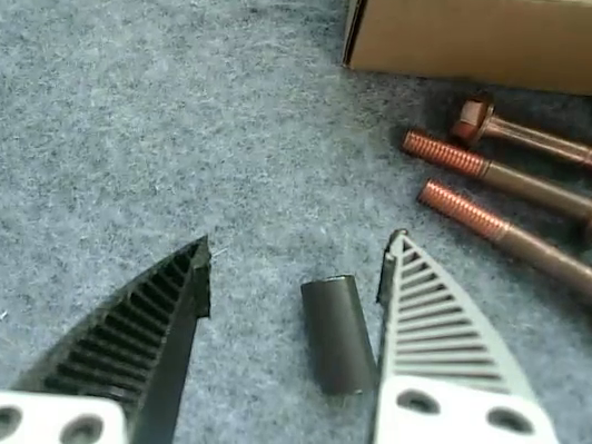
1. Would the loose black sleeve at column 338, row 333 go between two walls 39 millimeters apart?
yes
